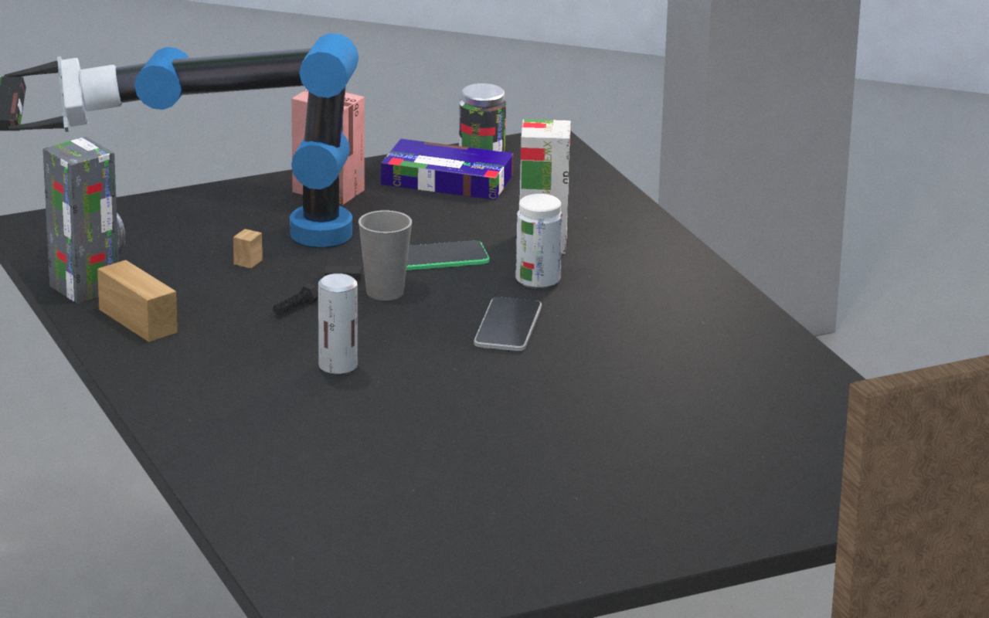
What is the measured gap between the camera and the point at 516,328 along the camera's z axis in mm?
4325

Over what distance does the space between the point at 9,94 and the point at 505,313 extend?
2.785ft

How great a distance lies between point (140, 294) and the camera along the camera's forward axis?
4.268 metres

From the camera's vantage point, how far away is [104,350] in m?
4.258

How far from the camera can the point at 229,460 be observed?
13.063ft

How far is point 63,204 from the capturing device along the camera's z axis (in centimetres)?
433.7

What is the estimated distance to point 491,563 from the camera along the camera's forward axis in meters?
3.761

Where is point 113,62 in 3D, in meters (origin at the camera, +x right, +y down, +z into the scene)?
(-0.931, -0.604, 7.452)

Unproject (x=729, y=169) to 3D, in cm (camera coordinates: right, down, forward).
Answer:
(45.7, -27.1, 591.6)

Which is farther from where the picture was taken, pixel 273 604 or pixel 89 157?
pixel 89 157

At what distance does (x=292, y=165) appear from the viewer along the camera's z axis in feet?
14.846

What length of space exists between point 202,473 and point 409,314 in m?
0.539

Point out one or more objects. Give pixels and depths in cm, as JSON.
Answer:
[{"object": "box", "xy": [79, 215], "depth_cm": 433.3}, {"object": "block", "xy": [247, 248], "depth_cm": 449.1}]

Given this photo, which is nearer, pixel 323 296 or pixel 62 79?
pixel 323 296

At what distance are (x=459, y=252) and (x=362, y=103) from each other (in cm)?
31.3

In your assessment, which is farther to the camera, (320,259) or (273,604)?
(320,259)

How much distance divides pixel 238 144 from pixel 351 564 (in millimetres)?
3353

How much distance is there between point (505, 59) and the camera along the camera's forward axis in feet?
24.671
